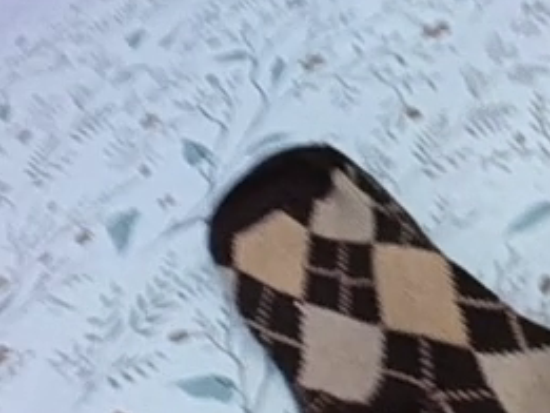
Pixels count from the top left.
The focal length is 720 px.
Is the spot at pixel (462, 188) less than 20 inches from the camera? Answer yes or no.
yes
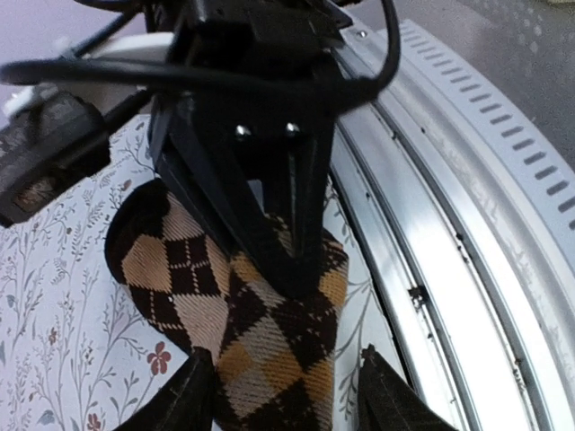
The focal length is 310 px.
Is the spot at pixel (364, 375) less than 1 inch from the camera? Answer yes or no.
no
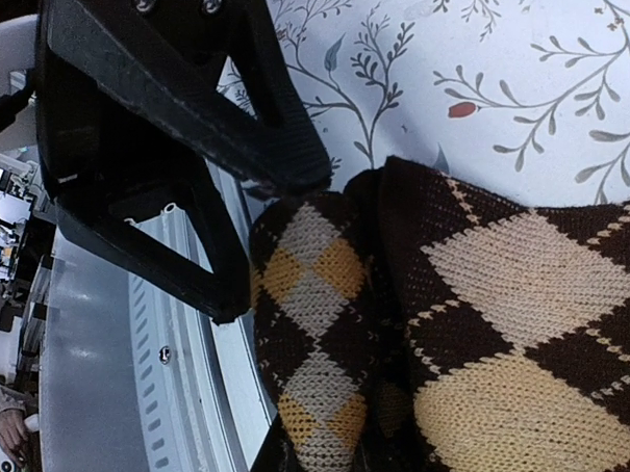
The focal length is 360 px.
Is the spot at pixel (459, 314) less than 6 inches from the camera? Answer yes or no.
yes
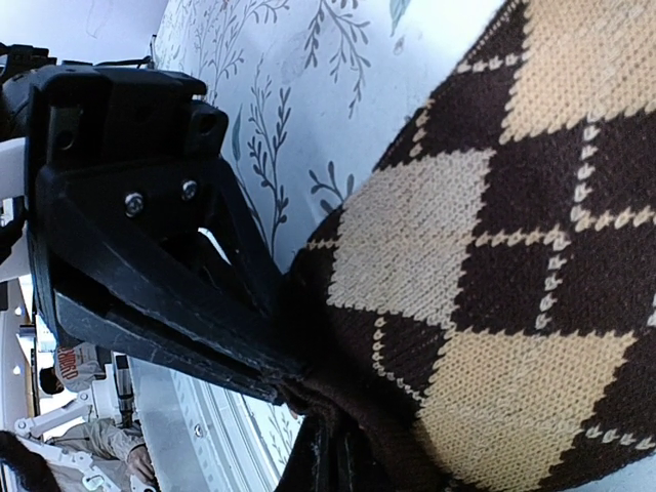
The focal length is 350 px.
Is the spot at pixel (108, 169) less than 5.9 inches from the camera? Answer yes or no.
yes
